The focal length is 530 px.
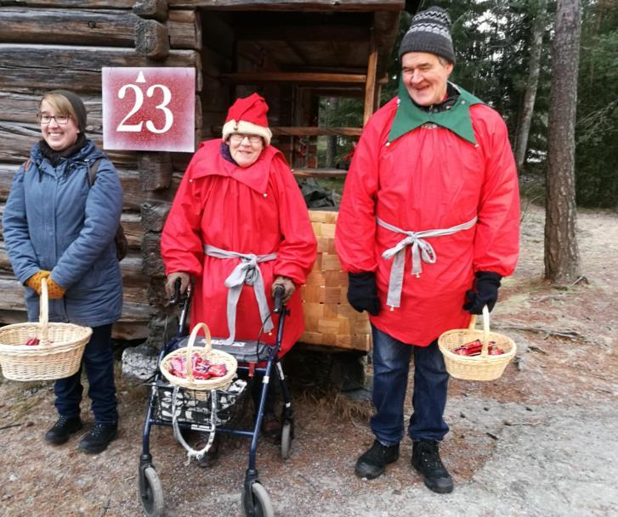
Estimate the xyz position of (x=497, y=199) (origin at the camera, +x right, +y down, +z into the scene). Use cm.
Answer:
(93, -29, 263)

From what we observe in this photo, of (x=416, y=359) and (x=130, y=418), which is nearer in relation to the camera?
(x=416, y=359)

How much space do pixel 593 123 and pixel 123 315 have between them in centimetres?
1318

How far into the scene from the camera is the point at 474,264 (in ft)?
8.92

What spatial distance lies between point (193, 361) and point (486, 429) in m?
2.24

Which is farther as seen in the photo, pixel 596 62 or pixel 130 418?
pixel 596 62

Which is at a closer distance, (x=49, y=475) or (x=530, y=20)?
(x=49, y=475)

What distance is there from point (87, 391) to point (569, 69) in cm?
640

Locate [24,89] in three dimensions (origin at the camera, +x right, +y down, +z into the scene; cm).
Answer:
(-212, -126, 396)

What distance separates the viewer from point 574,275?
688cm

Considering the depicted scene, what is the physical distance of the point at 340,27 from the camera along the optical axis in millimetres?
5090

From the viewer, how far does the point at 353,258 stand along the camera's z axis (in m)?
2.78

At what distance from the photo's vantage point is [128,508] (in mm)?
2863

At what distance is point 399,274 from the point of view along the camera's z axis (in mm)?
2707

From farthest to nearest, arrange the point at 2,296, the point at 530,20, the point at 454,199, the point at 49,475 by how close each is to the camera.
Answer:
the point at 530,20
the point at 2,296
the point at 49,475
the point at 454,199

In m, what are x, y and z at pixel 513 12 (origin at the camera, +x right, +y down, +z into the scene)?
(6.30, -7.61, 16.42)

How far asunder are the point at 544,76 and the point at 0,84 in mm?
17126

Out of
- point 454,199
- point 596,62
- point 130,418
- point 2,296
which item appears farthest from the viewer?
point 596,62

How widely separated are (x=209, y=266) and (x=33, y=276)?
38.0 inches

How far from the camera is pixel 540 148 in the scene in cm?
1817

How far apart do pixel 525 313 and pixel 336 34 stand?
3.66 metres

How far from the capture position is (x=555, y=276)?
6922mm

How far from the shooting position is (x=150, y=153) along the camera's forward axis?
12.4 ft
